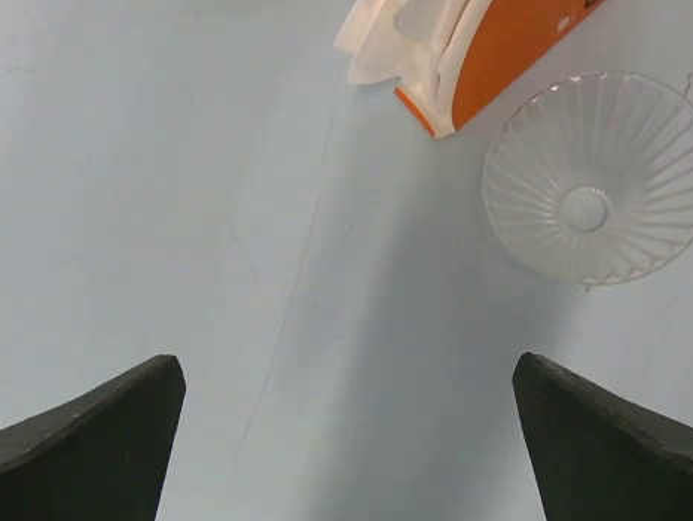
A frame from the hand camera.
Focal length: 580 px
Input: Which lies at the greater depth: pixel <481, 493> or pixel <253, 286>?
Output: Pixel <253, 286>.
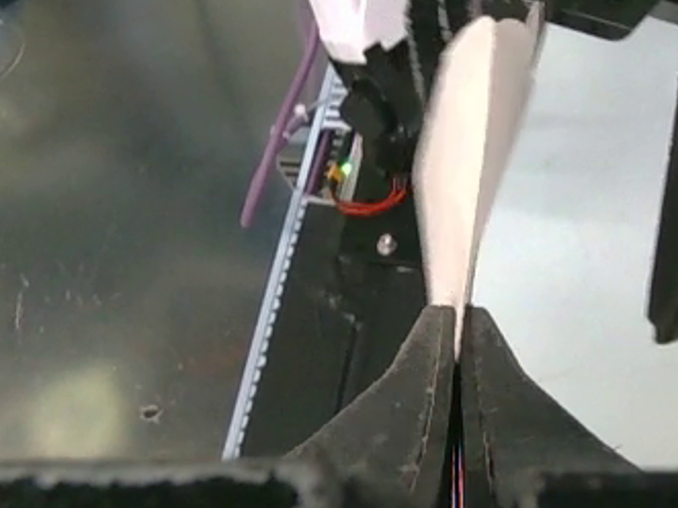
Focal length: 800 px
Input: Which lies at the greater depth: pixel <562, 58> or pixel <453, 437>?
Output: Pixel <562, 58>.
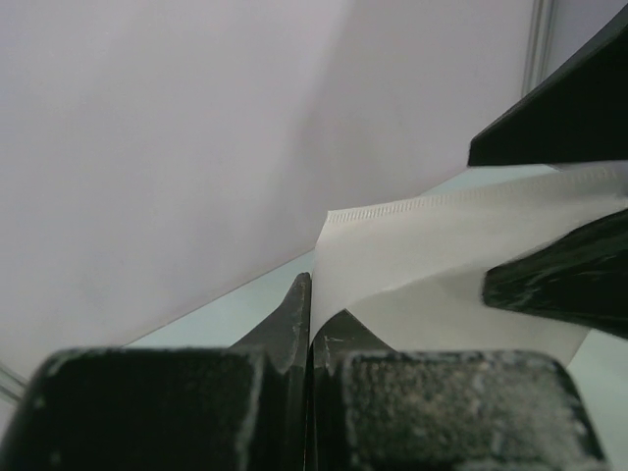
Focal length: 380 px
Input: Which lies at the greater depth: pixel <542, 309> or pixel <217, 198>?
Output: Pixel <217, 198>.
